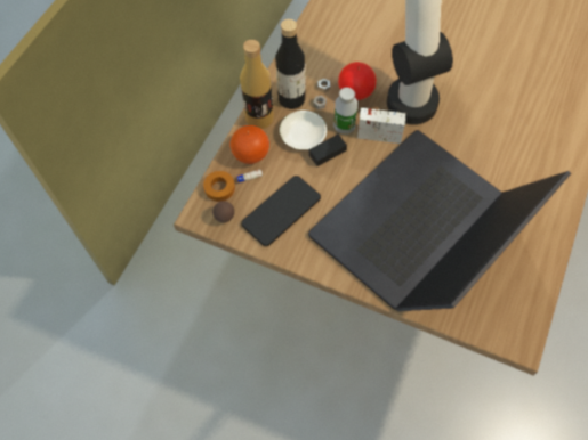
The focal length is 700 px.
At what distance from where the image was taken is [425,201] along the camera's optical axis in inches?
54.80

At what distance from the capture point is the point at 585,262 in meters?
1.984

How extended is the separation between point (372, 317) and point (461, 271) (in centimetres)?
77.0

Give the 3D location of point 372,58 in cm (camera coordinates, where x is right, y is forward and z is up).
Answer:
(18.0, 157.5, 36.9)

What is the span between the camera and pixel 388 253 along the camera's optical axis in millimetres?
1343

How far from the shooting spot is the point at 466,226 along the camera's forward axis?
1.366 metres

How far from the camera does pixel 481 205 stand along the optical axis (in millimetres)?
1386

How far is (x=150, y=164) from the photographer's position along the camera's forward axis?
1.899 metres

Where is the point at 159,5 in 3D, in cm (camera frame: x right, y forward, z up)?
(-30.7, 161.8, 49.3)

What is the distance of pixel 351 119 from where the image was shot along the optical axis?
1.438 metres

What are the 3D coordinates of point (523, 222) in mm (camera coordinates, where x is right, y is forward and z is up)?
(388, 1156, -5)

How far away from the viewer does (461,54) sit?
1578 millimetres

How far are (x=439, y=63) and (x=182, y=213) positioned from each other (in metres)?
0.587

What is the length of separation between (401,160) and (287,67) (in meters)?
0.301

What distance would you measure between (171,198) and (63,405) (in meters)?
0.634

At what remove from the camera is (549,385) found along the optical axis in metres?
1.828

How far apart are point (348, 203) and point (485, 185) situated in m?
0.287
